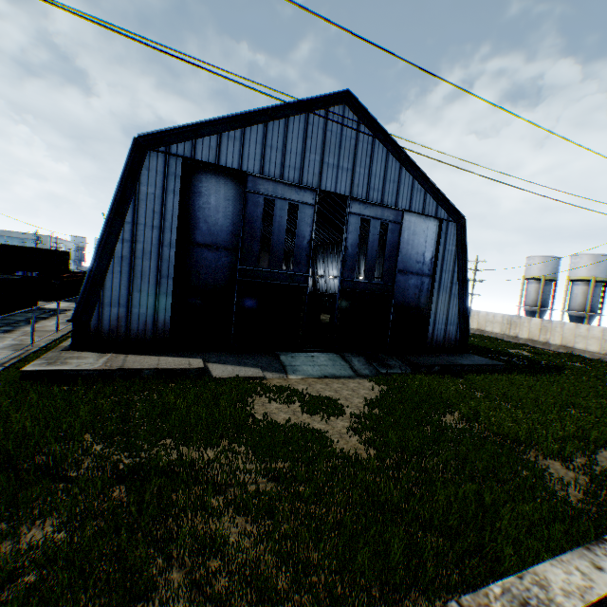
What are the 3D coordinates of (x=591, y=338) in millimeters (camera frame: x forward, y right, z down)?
(33656, 31921, 3839)

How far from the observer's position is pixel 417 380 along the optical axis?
1708 cm

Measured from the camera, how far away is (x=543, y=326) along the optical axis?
3803 cm

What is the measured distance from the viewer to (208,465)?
7555mm

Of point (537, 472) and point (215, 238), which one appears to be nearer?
point (537, 472)

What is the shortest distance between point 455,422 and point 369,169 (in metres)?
16.4

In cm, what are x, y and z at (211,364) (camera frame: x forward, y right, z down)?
(1588, -484, 320)

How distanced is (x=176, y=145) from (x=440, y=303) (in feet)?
70.1

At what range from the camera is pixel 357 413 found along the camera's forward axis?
12.7 metres

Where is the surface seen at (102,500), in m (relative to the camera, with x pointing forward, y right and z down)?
(6.46, -4.27, 4.19)

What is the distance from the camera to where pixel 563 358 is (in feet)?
104

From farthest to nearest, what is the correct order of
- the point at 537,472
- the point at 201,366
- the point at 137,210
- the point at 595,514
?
the point at 137,210 → the point at 201,366 → the point at 537,472 → the point at 595,514

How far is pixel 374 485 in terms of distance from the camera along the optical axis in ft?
25.8

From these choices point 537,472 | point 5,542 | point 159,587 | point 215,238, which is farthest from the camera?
point 215,238

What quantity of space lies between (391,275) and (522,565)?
18086 mm

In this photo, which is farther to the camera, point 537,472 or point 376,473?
point 537,472

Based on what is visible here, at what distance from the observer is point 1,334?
18594 mm

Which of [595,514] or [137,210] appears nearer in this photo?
[595,514]

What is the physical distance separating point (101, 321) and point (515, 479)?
18370 millimetres

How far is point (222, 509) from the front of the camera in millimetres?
6457

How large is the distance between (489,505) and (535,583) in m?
7.70

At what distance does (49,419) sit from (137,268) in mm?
8711

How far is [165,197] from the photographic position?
16250 millimetres
